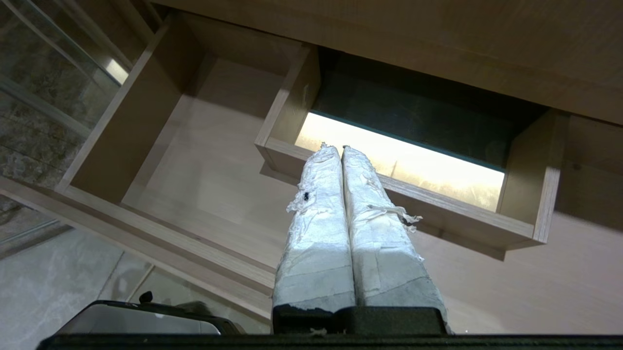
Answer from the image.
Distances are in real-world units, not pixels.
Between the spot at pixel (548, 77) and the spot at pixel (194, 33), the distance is 567 mm.
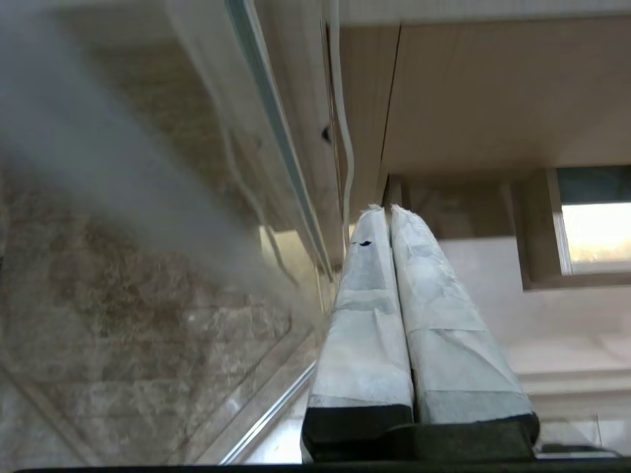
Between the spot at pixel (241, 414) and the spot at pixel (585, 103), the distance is 842 mm.
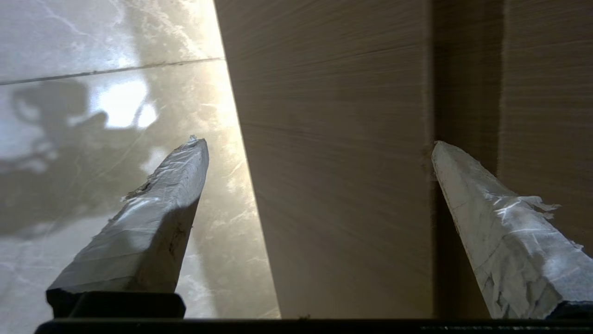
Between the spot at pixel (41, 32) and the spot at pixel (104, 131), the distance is 139 mm.
